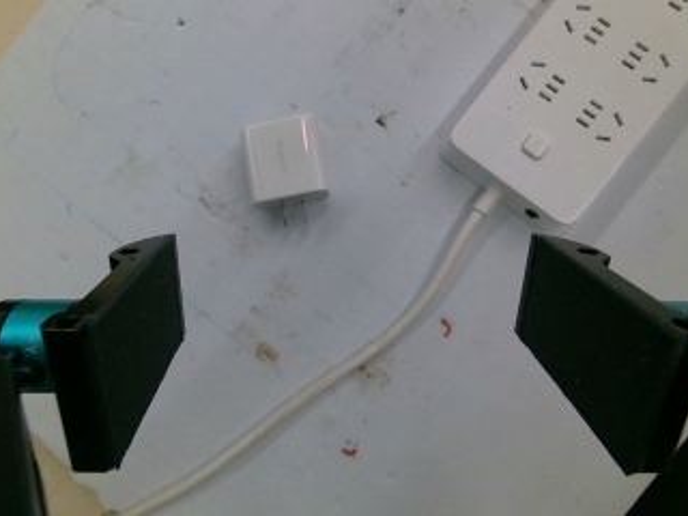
The depth of the point at (x=289, y=394) is 28.8cm.
From the look of it, the point at (x=420, y=209) is 29.5cm from the camera.
The point at (x=422, y=373) lies at roughly 28.8cm from the camera.
The direct distance between the point at (x=420, y=209) and the point at (x=147, y=26) works out to 22.2cm.
Measured point to point, the point at (x=269, y=448) and the point at (x=422, y=373) are 10.5cm apart.
In this image, the depth of the point at (x=585, y=158) is roughly 26.7cm.
The direct distance between the point at (x=18, y=183) and the point at (x=289, y=394) works out to 23.2cm.
The photo places the point at (x=18, y=183) at a depth of 30.1cm.
